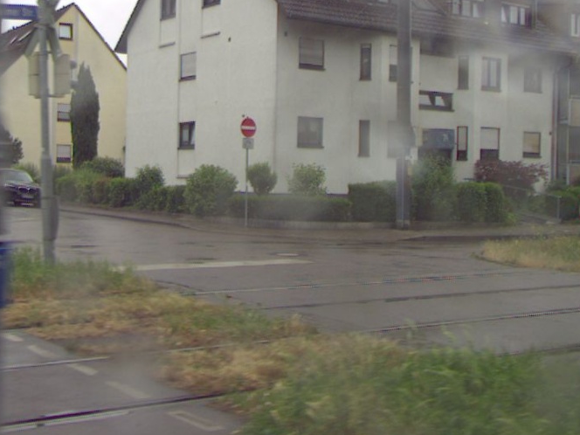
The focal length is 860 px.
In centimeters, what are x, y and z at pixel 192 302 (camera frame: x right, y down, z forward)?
(-112, 93, 982)

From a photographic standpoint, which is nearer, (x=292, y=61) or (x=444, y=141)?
(x=292, y=61)

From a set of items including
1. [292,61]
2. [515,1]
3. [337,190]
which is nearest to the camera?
[337,190]

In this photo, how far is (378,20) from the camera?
106 feet

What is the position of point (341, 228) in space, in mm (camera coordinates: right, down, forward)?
(1468, 290, 26362)

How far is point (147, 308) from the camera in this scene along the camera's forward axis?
9418mm

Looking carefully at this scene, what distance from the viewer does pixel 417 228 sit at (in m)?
25.6

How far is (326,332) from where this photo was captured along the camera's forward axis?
8.30m

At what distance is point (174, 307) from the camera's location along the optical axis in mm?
8721

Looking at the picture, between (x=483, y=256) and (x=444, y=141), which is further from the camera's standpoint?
(x=444, y=141)

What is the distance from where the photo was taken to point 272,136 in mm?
30874

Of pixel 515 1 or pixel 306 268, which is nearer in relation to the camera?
pixel 306 268

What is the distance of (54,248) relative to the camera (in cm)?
1235

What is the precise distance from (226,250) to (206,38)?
10.6 m

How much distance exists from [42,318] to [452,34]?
28879mm

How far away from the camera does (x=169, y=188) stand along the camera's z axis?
30343 mm

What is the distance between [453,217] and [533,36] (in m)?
13.2

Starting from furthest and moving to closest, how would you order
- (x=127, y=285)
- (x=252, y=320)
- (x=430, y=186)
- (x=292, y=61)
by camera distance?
(x=292, y=61), (x=430, y=186), (x=127, y=285), (x=252, y=320)

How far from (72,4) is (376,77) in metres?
30.9

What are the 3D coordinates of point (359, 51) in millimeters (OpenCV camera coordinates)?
(2552, -6045, 33231)

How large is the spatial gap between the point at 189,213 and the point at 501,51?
16383mm

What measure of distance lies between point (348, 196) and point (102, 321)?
62.6 feet

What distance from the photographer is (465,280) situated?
43.4 ft
